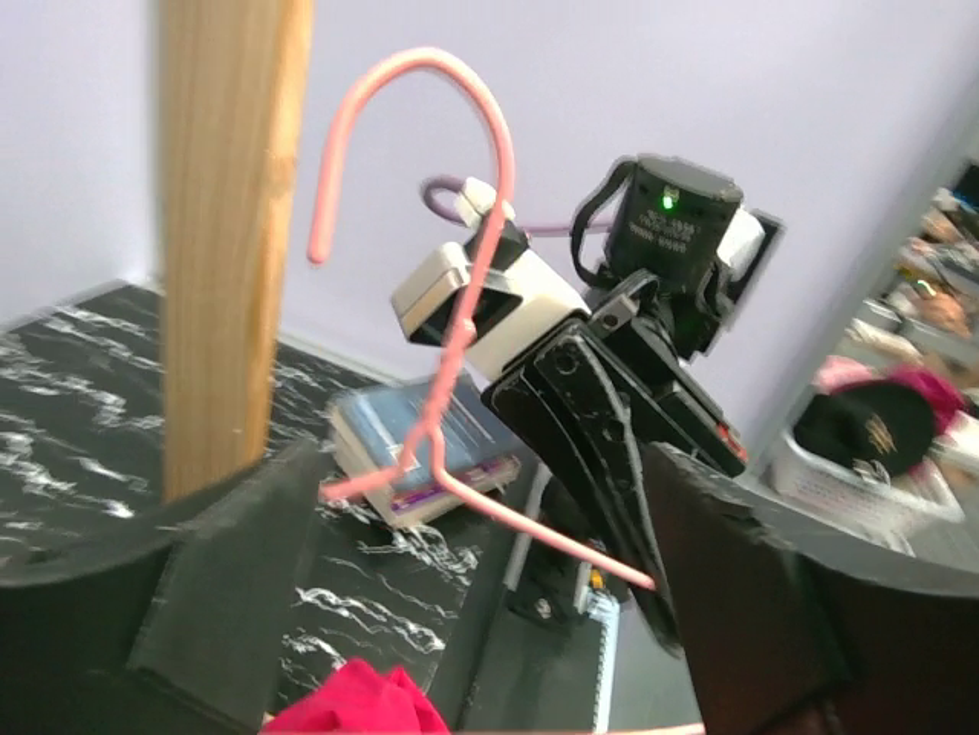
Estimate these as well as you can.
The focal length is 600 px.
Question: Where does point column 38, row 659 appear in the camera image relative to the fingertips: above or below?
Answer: Point column 38, row 659 appears below the fingertips in the camera image.

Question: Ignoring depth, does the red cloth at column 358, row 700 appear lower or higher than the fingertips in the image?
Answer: In the image, the red cloth at column 358, row 700 appears lower than the fingertips.

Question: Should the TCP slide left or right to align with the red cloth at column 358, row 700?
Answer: left

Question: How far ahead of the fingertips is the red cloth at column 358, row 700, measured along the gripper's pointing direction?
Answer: Something like 16 mm.

